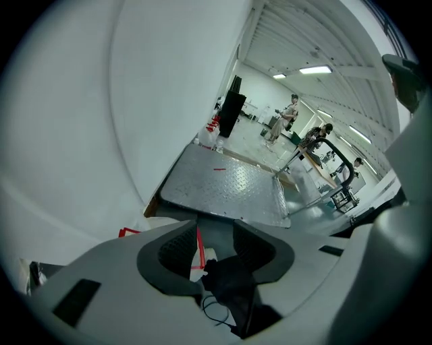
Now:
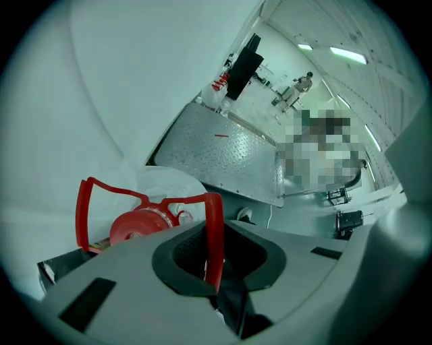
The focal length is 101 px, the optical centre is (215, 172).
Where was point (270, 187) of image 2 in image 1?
[273, 210]
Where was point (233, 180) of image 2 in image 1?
[236, 208]
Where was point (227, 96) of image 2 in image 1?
[220, 135]
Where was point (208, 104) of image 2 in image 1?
[205, 143]
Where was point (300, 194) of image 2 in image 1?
[303, 209]
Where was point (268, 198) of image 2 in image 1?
[274, 221]
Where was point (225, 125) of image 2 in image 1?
[222, 160]
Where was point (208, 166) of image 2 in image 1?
[210, 197]
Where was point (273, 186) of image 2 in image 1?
[276, 208]
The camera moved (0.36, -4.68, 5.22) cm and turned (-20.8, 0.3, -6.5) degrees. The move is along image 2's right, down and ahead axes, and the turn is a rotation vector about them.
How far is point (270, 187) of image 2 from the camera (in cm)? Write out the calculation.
Same point in image 1: (273, 210)
Lens distortion: too large to triangulate
Depth by eye: about 78.9 cm
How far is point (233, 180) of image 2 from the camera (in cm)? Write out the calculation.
Same point in image 1: (236, 208)
Lens distortion: small
With the camera's turn undone = (236, 208) rotated by (20.8, -0.3, 6.5) degrees = (232, 172)
Parallax in y = 172 - 180 = -8 px, too small to triangulate
Depth by eye: about 67.5 cm
